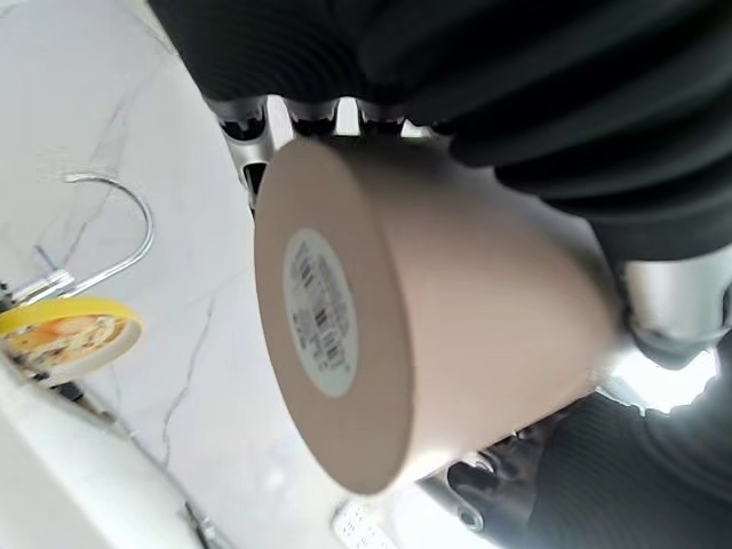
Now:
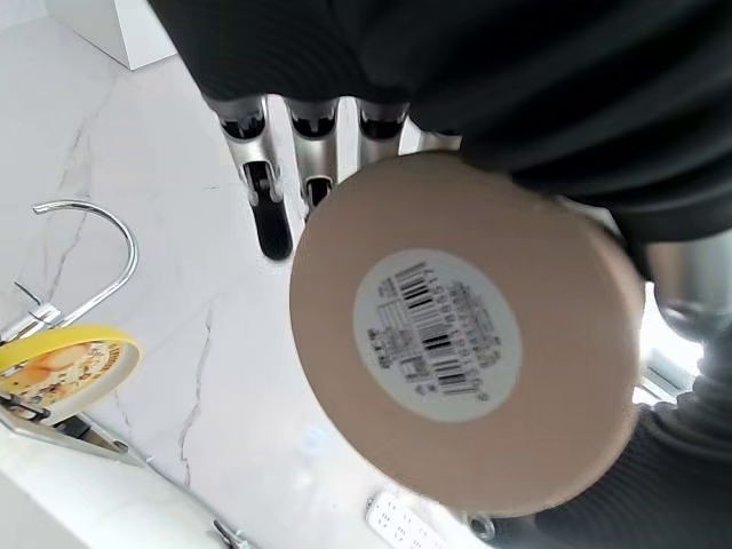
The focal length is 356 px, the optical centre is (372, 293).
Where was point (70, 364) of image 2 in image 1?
[76, 332]
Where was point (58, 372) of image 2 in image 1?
[65, 338]
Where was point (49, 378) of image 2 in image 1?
[55, 342]
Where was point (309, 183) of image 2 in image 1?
moved
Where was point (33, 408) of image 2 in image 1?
[35, 368]
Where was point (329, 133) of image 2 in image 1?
on the gripper
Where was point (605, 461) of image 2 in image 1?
moved
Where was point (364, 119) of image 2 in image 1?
on the gripper
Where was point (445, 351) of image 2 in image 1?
moved
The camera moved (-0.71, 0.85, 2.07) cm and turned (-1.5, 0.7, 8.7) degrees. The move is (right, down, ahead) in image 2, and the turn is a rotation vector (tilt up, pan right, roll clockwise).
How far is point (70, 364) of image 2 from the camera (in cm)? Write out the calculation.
In image 1: (76, 332)
Lens distortion: small
With the camera's turn undone = (76, 332) rotated by (1.5, -0.7, -8.7) degrees = (79, 368)
Parallax in x = 79 - 70 = 9 px, too small to triangulate
Depth by eye: about 39.7 cm
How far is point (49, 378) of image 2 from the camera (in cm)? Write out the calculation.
In image 1: (55, 342)
Lens distortion: small
With the camera's turn undone = (55, 342) rotated by (1.5, -0.7, -8.7) degrees = (59, 381)
Parallax in x = 59 - 49 = 10 px
Pixels from centre = 59 - 372 = -313 px
Depth = (focal length * move right - pixels from centre * move ahead) / parallax = (356 * (-0.71) - (-313) * 2.07) / 10 = (-252.76 - (-647.91)) / 10 = 395.15 / 10 = 39.5 cm
